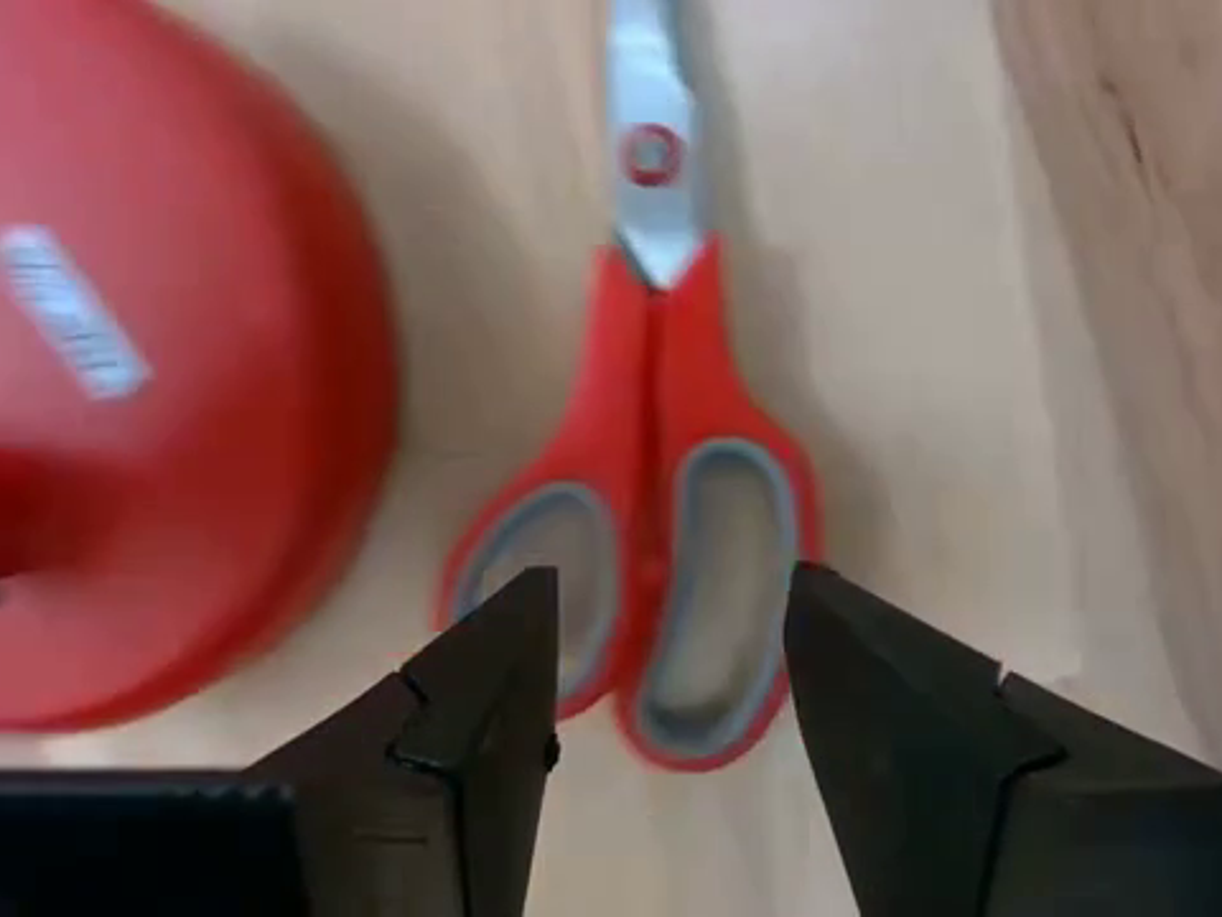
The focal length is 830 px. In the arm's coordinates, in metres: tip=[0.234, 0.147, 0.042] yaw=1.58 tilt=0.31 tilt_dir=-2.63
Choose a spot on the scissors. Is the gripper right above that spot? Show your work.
Scissors: at (665, 421)
Spot straight below the gripper: (704, 548)
Offset right in the picture ≈ -0.008 m
Offset up in the picture ≈ 0.024 m
Picture right, in the arm's axes = (cos(yaw), sin(yaw)) = (cos(1.58), sin(1.58)) = (-0.009, 1.000)
Picture up, in the arm's axes = (-sin(yaw), cos(yaw)) = (-1.000, -0.009)
Move = offset right × picture right + offset up × picture up = -0.008 × (-0.009, 1.000) + 0.024 × (-1.000, -0.009) = (-0.024, -0.008) m
Target = tip + move = (0.234, 0.147) + (-0.024, -0.008) = (0.210, 0.139) m
Distance to move = √((-0.024)² + (-0.008)²) = 0.025 m
Lined up (within 0.02 m)? 0.025 ≥ 0.02, so no
